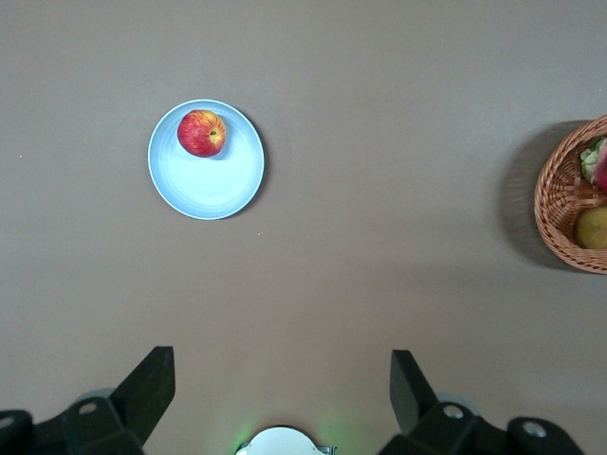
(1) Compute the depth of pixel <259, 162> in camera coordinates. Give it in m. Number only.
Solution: 0.616
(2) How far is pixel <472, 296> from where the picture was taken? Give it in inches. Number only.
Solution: 25.6
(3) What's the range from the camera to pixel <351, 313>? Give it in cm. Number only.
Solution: 66.9
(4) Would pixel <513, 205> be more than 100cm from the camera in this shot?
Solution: nope
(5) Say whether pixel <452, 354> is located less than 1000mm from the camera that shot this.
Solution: yep
